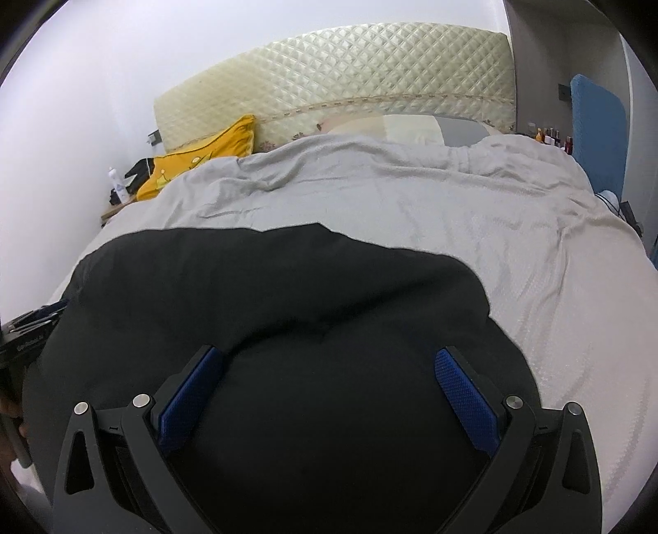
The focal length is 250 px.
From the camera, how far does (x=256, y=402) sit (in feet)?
0.296

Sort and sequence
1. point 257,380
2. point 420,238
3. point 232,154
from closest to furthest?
1. point 257,380
2. point 420,238
3. point 232,154

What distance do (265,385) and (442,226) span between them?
0.345 meters

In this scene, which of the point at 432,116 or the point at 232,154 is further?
the point at 232,154

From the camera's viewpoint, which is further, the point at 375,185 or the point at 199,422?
the point at 375,185

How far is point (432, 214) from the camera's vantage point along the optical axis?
0.376 metres

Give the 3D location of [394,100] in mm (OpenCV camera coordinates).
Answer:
(274, -698, 804)

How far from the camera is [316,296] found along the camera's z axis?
0.122 meters

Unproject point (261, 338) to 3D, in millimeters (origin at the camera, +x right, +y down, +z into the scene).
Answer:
(-31, 31, 117)

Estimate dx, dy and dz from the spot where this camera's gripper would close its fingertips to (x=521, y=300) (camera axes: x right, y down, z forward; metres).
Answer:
(0.222, -0.007, 0.094)

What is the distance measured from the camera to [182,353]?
113 millimetres

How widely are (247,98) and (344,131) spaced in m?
0.560

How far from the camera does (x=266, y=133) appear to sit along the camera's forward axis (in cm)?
98.0

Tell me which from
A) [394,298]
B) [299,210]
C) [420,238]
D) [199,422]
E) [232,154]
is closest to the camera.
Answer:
[199,422]

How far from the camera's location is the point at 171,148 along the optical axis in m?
1.059

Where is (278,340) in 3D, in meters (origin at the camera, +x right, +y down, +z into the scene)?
(-0.023, 0.033, 0.119)

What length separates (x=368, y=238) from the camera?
0.369 m

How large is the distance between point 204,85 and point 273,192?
0.878 metres

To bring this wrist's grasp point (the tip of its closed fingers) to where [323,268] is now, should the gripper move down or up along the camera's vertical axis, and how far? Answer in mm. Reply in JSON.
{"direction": "up", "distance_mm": 39}

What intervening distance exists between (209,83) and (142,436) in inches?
51.96

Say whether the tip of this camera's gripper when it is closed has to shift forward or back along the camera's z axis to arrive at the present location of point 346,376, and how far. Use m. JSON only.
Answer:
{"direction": "back", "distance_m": 0.028}

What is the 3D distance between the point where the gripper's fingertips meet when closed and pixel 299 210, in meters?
0.382

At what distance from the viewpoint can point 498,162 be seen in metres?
0.442

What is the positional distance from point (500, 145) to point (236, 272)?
71.3 cm

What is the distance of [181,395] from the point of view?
0.072m

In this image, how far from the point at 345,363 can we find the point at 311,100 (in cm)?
108.8

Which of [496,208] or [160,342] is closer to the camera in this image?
[160,342]
